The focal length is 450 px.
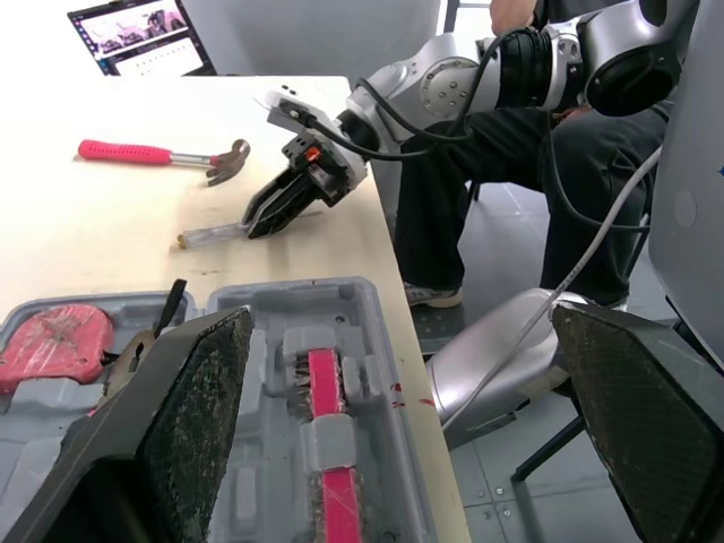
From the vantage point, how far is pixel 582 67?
0.327m

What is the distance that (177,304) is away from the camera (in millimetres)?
297

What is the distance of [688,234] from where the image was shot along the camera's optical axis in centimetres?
26.3

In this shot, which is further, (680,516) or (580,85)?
(580,85)

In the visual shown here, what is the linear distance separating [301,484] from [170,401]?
0.191m

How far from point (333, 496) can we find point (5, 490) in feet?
0.538

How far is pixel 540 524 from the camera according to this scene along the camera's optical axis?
2.739ft

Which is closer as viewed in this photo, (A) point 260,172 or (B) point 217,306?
(B) point 217,306

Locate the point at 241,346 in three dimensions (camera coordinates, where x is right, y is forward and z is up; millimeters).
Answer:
(-27, 95, -15)

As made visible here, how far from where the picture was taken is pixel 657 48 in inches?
11.32

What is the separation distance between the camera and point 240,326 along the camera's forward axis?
0.312 feet

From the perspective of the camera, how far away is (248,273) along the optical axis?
1.145ft

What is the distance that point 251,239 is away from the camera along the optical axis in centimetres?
37.9

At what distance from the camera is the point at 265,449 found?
242 mm

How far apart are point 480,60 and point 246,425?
1.000 feet

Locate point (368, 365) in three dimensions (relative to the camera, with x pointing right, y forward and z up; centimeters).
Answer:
(0.2, 27.4, -5.6)

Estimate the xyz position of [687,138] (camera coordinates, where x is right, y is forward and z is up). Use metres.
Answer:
(0.184, 0.251, 0.079)

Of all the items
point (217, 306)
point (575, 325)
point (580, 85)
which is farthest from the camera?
point (580, 85)

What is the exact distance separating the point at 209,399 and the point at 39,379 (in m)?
0.247

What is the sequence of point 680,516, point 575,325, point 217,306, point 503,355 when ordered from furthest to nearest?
point 503,355, point 217,306, point 575,325, point 680,516

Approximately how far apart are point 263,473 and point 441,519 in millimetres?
96

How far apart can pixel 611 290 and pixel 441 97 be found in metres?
0.690

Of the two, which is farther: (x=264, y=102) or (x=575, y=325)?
(x=264, y=102)
